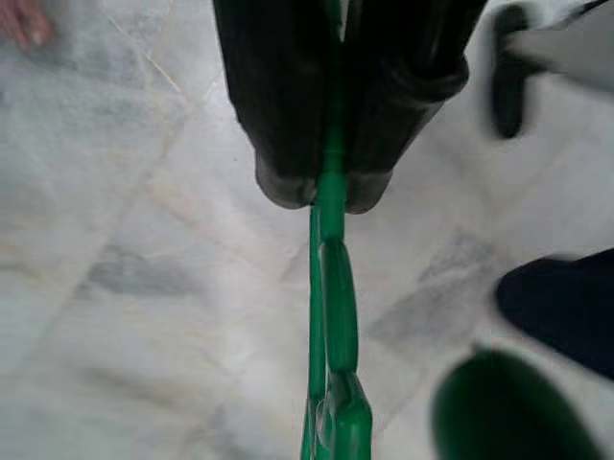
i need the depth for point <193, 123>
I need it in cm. Its depth is about 60.3 centimeters.
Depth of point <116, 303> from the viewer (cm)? 65.7 centimeters, roughly.
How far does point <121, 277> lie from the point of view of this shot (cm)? Depth: 64.9 centimeters.
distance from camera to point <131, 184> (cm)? The depth is 62.0 centimeters.
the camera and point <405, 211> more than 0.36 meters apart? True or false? True.
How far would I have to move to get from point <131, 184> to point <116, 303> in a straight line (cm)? roughly 20.8 centimeters
